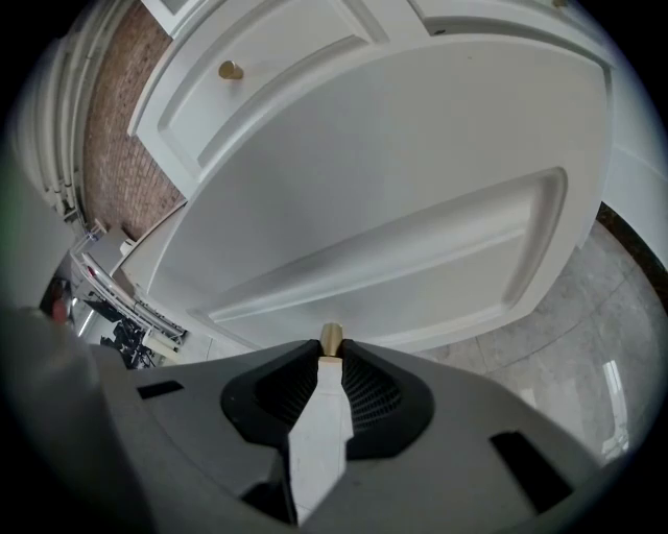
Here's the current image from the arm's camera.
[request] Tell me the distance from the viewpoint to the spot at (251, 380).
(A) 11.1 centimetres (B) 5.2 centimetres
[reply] B
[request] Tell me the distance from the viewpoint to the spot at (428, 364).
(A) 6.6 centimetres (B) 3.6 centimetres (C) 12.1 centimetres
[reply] A
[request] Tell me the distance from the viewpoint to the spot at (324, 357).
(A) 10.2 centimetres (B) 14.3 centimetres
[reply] A
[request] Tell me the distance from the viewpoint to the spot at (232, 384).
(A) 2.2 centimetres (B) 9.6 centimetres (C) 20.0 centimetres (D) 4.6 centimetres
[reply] D
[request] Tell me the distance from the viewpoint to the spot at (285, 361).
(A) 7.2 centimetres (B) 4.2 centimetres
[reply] A
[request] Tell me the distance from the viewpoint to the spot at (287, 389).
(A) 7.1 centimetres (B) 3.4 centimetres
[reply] A
